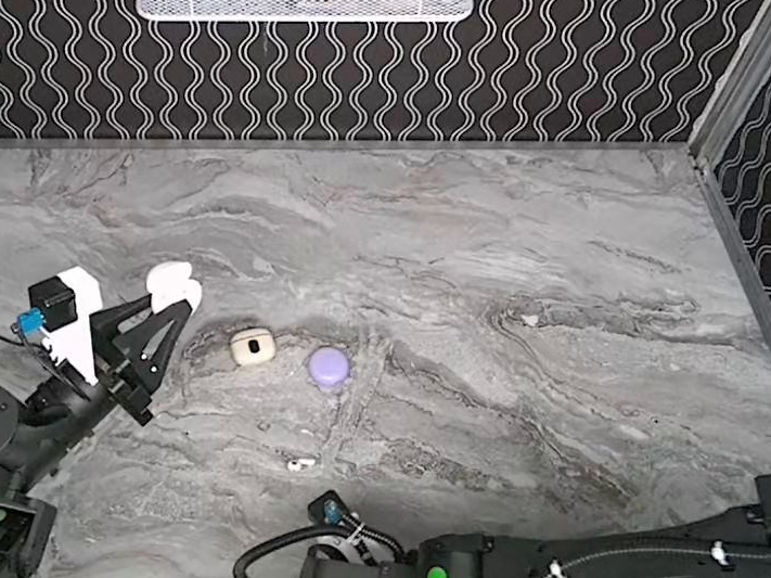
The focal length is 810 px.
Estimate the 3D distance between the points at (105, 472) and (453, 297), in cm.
48.6
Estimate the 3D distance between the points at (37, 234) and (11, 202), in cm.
7.6
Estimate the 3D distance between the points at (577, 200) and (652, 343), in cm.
24.5
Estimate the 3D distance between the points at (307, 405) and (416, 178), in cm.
40.5
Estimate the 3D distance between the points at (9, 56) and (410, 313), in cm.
66.4
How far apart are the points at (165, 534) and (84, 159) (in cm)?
57.8
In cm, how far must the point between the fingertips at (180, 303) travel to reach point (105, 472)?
30.3
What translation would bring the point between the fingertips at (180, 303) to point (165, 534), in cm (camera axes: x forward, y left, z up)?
15.1, 3.5, -26.3
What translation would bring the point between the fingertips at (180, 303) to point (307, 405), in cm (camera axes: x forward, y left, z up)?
24.3, -12.2, -14.3
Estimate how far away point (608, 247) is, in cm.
111.6
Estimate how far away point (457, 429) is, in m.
0.947
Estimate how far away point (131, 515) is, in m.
0.885
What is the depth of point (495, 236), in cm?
112.5
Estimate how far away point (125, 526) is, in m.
0.877
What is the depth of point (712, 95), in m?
1.189
